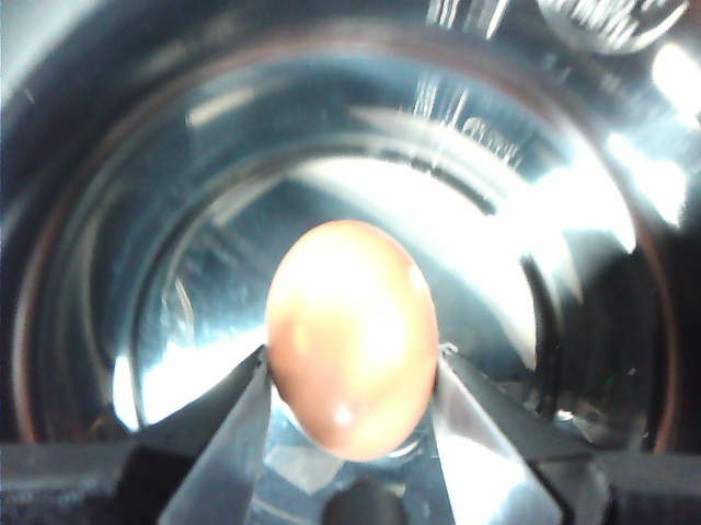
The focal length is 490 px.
nearer to lens (pixel (466,337) / the reddish-brown egg seen at (352,328)): the reddish-brown egg seen at (352,328)
measured depth of pixel (222,93): 169 mm
distance camera to pixel (675,224): 145 mm
distance from camera to pixel (241,464): 107 mm
estimated depth of pixel (634,446): 159 mm
pixel (160,405) depth: 187 mm
pixel (675,224) / pixel (634,446) distance: 72 mm
